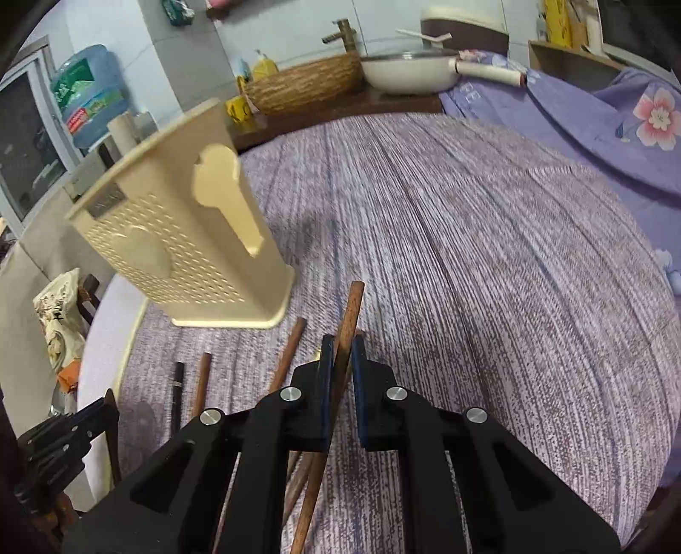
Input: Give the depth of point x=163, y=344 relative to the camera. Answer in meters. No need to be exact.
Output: Roughly 0.21 meters.
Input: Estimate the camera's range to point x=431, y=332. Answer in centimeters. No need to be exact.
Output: Roughly 16 centimeters.
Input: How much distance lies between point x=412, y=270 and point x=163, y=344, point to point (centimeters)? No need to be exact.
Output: Roughly 24 centimeters.
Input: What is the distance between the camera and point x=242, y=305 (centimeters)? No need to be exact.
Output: Roughly 18 centimeters.
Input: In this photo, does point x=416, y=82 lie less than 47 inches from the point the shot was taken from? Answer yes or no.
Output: Yes.
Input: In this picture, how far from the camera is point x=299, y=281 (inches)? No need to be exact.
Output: Roughly 9 inches.
